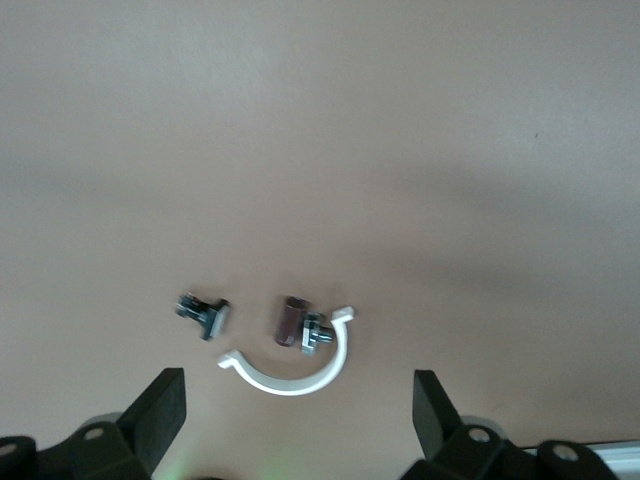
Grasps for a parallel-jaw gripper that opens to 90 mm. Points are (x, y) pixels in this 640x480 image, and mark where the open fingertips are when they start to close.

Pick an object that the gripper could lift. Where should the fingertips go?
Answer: [[299, 351], [302, 296]]

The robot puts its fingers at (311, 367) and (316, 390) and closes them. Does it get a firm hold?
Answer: Yes

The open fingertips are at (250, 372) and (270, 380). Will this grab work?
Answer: No

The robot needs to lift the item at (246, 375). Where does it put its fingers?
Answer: [[298, 400], [303, 365]]

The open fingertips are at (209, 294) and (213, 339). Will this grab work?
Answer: Yes

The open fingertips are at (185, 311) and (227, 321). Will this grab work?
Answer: No

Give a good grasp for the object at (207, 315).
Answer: [[171, 308], [235, 315]]

